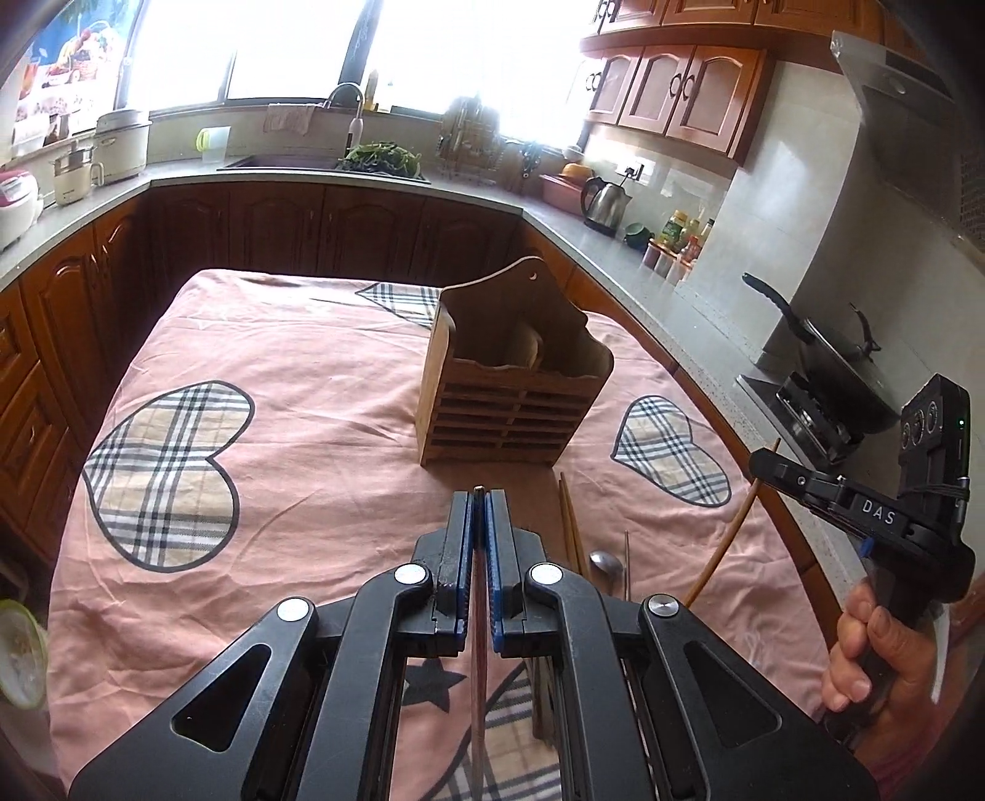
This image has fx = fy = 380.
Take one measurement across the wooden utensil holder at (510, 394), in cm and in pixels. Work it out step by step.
True span ≈ 18.4 cm
Opposite edges: (514, 261), (514, 463)
Apparent span = 463 - 261 = 202 px
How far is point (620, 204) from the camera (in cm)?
131.8
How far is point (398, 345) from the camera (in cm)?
46.0
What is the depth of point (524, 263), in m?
0.30
